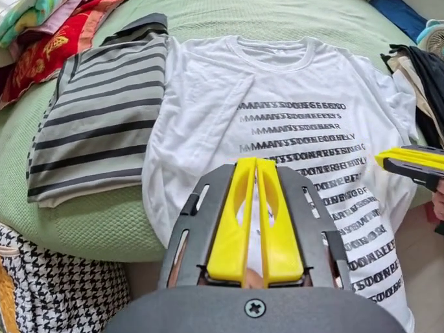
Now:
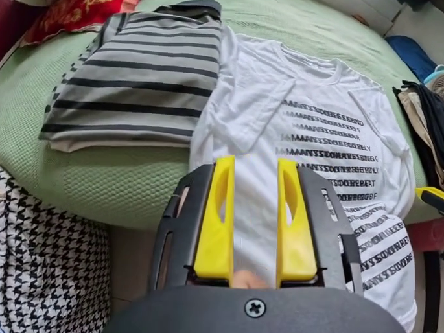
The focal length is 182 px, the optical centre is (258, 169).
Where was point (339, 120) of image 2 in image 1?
[312, 110]
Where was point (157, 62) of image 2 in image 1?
[102, 105]
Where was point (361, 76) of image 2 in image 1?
[339, 49]
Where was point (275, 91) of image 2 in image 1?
[230, 96]
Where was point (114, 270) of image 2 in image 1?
[133, 290]
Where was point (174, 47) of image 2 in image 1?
[119, 81]
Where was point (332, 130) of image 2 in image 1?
[302, 125]
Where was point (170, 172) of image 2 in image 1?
[133, 211]
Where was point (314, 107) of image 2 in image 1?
[279, 102]
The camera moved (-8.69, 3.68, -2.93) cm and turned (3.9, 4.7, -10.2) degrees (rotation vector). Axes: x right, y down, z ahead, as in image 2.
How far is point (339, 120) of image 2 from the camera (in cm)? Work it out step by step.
Match in image 1: (312, 110)
Lens distortion: too large to triangulate
Depth ≈ 37.5 cm
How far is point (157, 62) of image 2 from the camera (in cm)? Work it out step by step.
Match in image 1: (102, 105)
Lens distortion: too large to triangulate
Depth ≈ 23.4 cm
